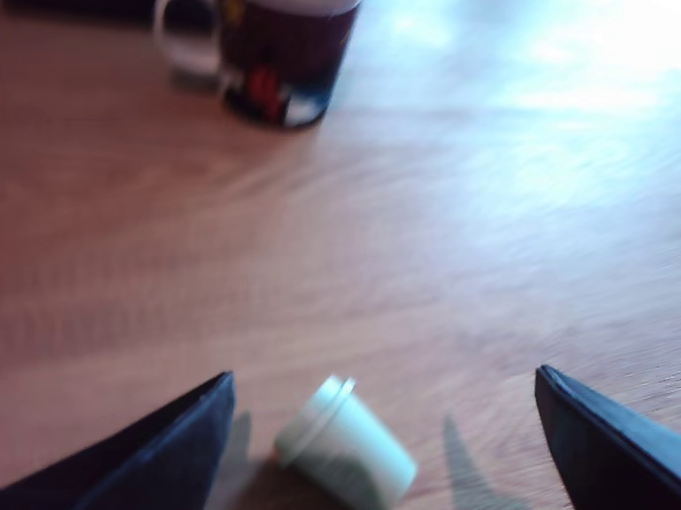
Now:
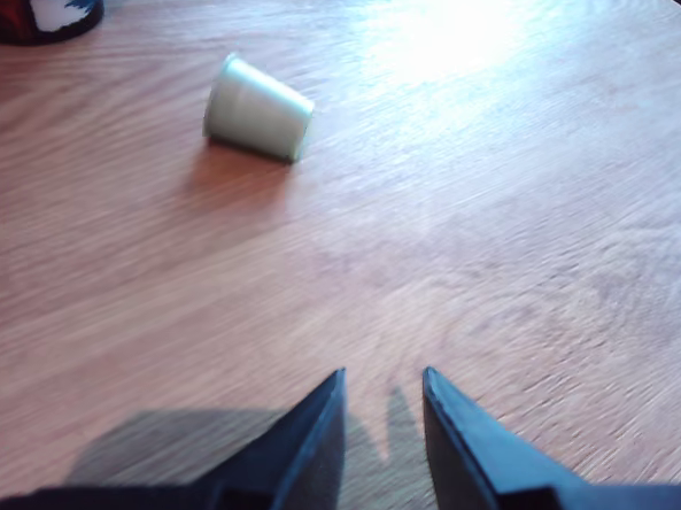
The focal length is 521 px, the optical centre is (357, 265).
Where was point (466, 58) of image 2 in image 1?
[600, 193]
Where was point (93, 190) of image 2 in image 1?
[307, 247]
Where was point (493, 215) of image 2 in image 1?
[604, 333]
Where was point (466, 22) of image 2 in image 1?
[604, 162]
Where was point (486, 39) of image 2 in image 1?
[620, 180]
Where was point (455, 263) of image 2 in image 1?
[566, 366]
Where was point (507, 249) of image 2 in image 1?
[612, 365]
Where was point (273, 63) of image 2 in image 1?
[442, 172]
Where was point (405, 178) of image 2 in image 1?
[534, 286]
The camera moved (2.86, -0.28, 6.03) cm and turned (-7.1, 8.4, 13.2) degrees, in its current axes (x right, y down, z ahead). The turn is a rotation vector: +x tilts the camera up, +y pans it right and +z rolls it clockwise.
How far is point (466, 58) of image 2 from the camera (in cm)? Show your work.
Same point in image 1: (600, 193)
Lens distortion: small
With the camera's turn undone = (600, 193) rotated by (7.1, -8.4, -13.2) degrees = (490, 87)
Parallax in y = 87 - 58 = 29 px
Pixels from centre = 87 - 265 = -178 px
Depth = (focal length * move down - pixels from centre * move ahead) / parallax = (521 * (-0.28) - (-178) * 6.03) / 29 = (-145.88 - (-1073.34)) / 29 = 927.46 / 29 = 32.0 cm
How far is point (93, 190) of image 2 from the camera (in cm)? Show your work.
Same point in image 1: (307, 247)
Lens distortion: small
With the camera's turn undone = (307, 247) rotated by (7.1, -8.4, -13.2) degrees = (217, 202)
Parallax in x = 217 - 93 = 124 px
Pixels from centre = 217 - 357 = -140 px
Depth = (focal length * move right - pixels from centre * move ahead) / parallax = (521 * 2.86 - (-140) * 6.03) / 124 = (1490.06 - (-844.2)) / 124 = 2334.26 / 124 = 18.8 cm
